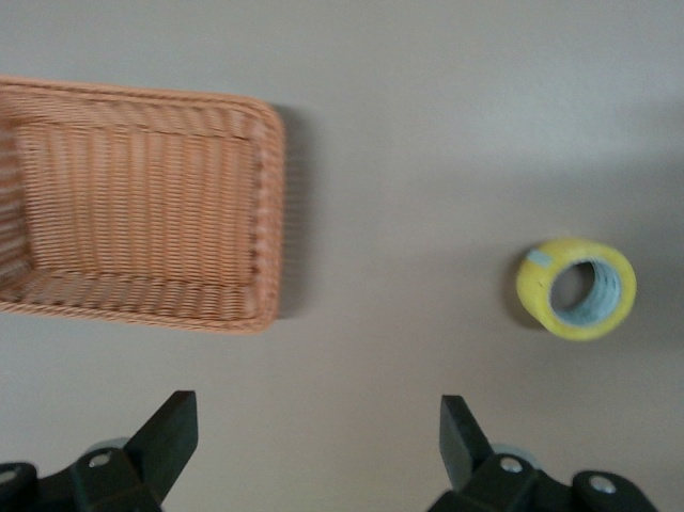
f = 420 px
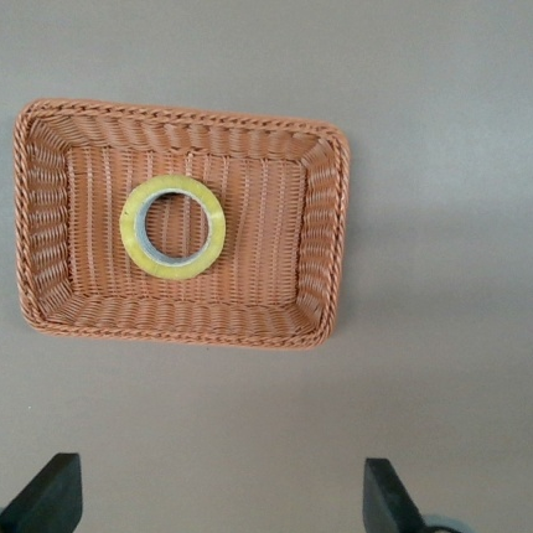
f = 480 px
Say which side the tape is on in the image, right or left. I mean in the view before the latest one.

right

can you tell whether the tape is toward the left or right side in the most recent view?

left

